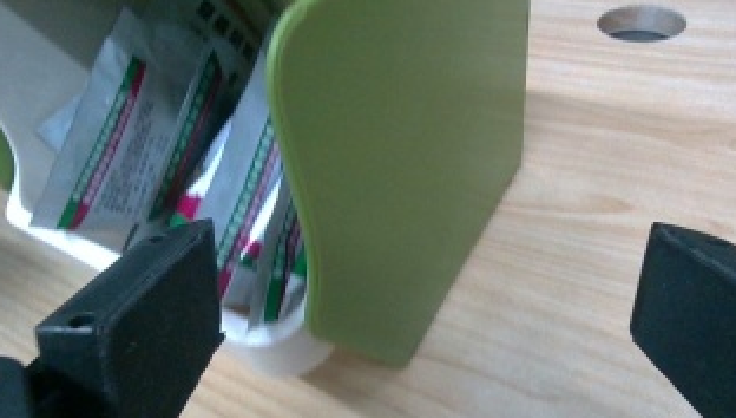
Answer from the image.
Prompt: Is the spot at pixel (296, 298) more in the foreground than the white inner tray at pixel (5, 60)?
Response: yep

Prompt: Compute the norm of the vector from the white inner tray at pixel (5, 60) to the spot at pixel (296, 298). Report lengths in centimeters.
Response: 12.5 cm

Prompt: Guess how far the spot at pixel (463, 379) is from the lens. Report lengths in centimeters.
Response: 17.0 cm

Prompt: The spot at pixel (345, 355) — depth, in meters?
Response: 0.184 m

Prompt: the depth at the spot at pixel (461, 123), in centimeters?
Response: 16.1 cm

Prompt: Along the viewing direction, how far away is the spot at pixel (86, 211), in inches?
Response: 6.5 in

